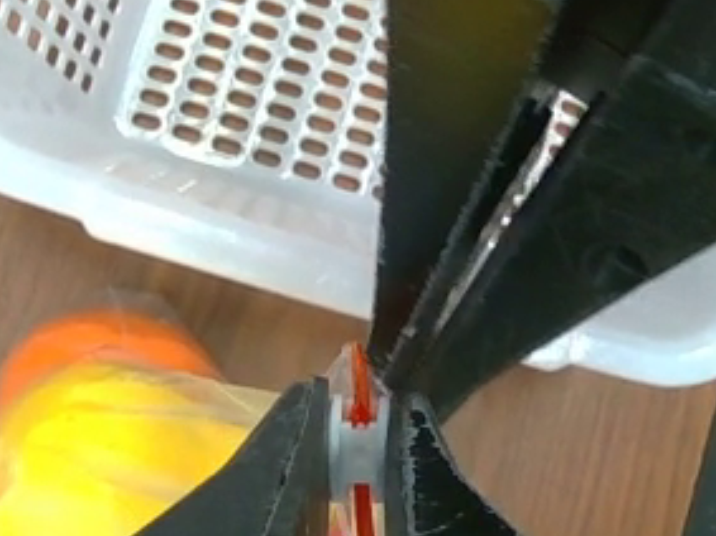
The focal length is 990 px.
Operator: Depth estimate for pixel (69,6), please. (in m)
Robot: About 0.336m from the camera.
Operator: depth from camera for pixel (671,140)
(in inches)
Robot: Pixel (671,140) sits about 3.9in away.
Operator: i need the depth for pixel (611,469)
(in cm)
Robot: I'd estimate 39.0cm.
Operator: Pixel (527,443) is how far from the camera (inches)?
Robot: It's roughly 15.2in from the lens.
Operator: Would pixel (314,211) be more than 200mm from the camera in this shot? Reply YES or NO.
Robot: YES
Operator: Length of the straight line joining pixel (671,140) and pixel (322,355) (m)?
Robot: Best guess: 0.287m.
